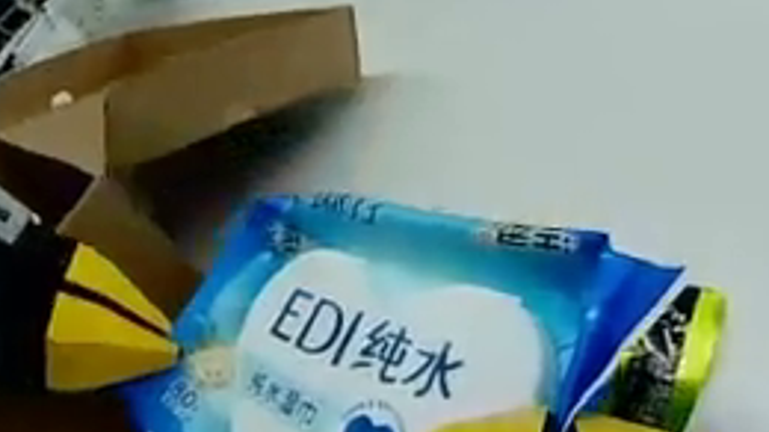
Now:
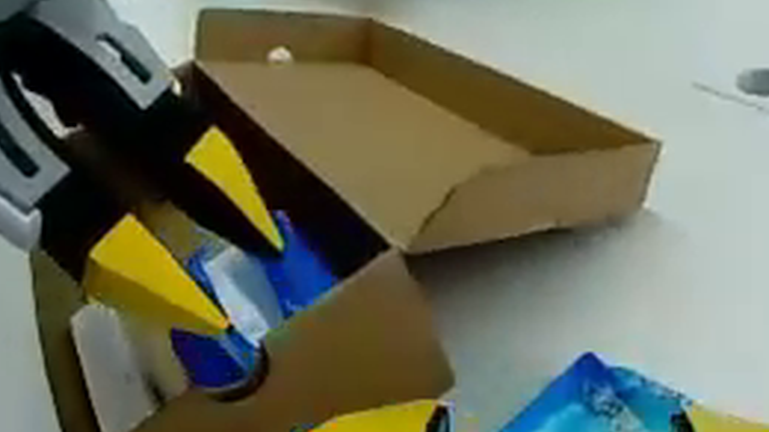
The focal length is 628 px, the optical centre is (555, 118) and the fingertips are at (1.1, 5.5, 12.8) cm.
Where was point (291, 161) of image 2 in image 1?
[46, 160]
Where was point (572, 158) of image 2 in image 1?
[237, 44]
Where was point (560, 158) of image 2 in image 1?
[222, 45]
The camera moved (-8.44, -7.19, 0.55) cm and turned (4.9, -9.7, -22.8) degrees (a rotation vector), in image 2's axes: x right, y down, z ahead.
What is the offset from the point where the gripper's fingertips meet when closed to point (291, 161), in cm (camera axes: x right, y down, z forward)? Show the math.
In image 1: (46, 160)
Lens distortion: too large to triangulate
Estimated depth: about 28.3 cm
Right of the camera: about -12.7 cm
Down from the camera: about 2.1 cm
Offset = (right, down, depth) - fingertips = (-12.7, 2.1, 28.3) - (1.1, 5.5, 12.8) = (-13.8, -3.4, 15.5) cm
If I closed now, would that point be between the fingertips? no
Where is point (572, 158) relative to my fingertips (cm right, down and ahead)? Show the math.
In image 1: (237, 44)
Lens distortion: too large to triangulate
Estimated depth: about 26.3 cm
Right of the camera = (x - centre x) * depth / focal length = (572 - 555) * 26.3 / 628 = 0.7 cm
Down from the camera = (y - centre y) * depth / focal length = (158 - 118) * 26.3 / 628 = 1.7 cm
Offset = (right, down, depth) - fingertips = (0.7, 1.7, 26.3) - (1.1, 5.5, 12.8) = (-0.4, -3.8, 13.5) cm
If I closed now, would that point be between the fingertips? no
